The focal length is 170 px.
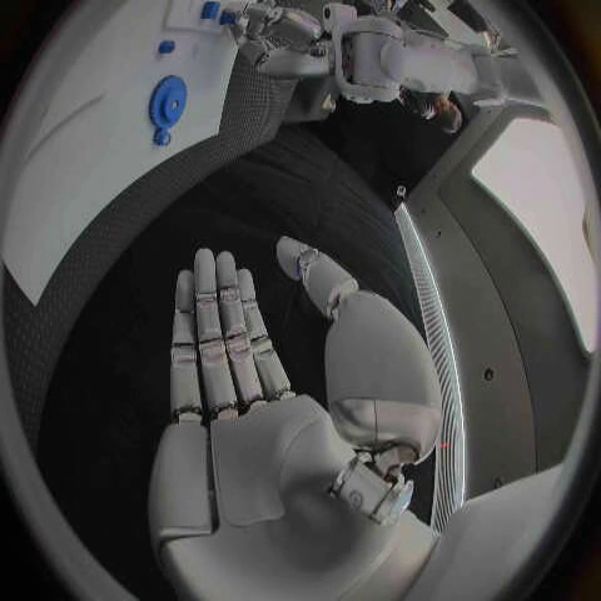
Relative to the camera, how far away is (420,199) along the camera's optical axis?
177.4 cm

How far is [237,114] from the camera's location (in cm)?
26.4

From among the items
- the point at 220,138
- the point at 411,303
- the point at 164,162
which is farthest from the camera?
the point at 411,303

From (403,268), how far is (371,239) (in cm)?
52.4

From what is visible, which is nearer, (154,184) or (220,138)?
(154,184)

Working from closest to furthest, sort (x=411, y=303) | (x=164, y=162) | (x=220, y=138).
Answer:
(x=164, y=162), (x=220, y=138), (x=411, y=303)

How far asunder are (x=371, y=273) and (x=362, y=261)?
103mm

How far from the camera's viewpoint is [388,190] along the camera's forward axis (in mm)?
2199

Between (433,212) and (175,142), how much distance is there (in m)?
2.28

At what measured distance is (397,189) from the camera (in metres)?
2.12

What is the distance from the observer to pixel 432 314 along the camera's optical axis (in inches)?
47.46

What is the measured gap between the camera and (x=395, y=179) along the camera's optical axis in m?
2.05

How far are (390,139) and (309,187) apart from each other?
1589 mm

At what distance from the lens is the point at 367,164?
6.874ft

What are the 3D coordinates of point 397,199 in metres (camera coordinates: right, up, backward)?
(1.618, 1.260, -2.212)

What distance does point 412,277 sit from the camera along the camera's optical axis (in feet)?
5.39

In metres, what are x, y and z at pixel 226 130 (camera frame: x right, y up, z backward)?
(-0.143, 0.281, -0.270)

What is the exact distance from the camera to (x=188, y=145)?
19.9 centimetres

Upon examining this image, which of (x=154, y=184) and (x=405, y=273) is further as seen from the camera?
(x=405, y=273)

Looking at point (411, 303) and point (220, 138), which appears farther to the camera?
point (411, 303)

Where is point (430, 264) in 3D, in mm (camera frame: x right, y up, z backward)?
(1377, 284, -1391)

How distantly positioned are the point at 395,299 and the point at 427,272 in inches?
23.79
